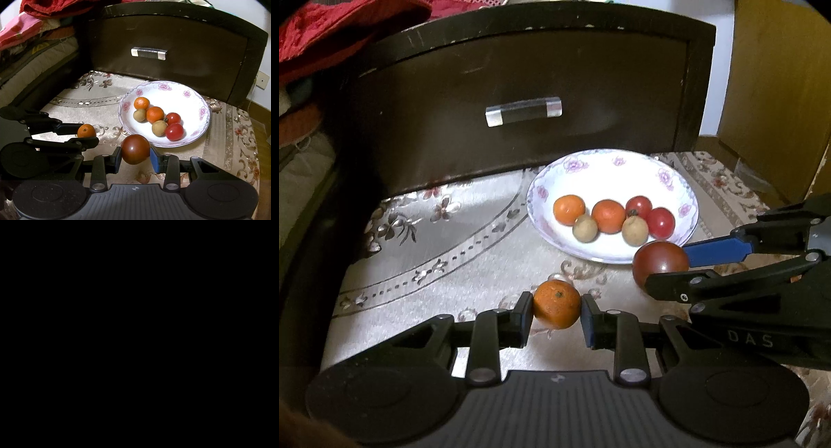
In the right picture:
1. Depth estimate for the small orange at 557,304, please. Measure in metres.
0.139 metres
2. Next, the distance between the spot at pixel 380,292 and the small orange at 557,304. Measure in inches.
8.3 inches
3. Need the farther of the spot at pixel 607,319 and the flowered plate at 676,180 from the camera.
The flowered plate at 676,180
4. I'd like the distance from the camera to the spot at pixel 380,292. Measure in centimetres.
22.5 centimetres
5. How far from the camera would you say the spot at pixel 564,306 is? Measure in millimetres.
139 millimetres
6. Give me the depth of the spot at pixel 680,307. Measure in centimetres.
20.2 centimetres
